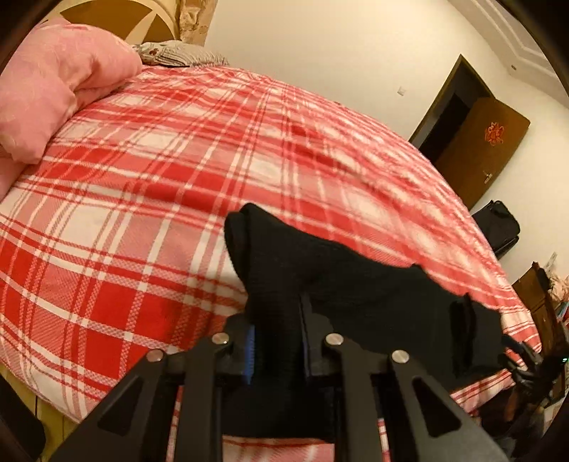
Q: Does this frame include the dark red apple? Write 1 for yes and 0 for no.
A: 0
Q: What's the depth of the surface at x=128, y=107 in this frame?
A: 28.4 centimeters.
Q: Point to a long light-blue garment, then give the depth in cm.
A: I don't see the long light-blue garment anywhere in the frame.
